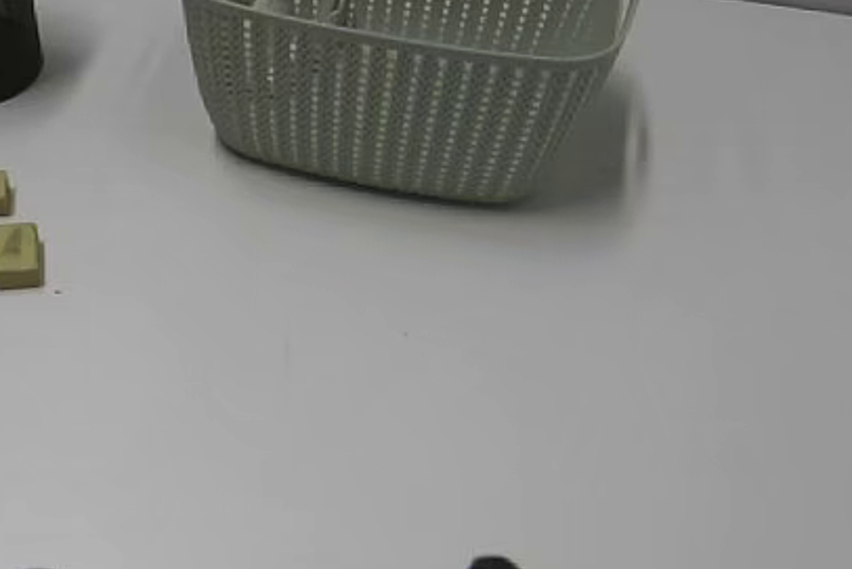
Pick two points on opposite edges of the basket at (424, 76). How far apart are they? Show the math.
Physical span ≈ 18.6 cm
Opposite edges: (198, 81), (603, 81)
Span in the image = 603 - 198 = 405 px
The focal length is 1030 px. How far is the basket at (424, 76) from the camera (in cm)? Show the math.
Distance = focal length × physical span / span in the image = 1030 × 18.6 / 405 = 47.3 cm
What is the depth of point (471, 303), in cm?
46.7
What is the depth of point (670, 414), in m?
0.430
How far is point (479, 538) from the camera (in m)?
0.390
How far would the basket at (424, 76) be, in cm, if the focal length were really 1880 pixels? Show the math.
Distance = focal length × physical span / span in the image = 1880 × 18.6 / 405 = 86.3 cm
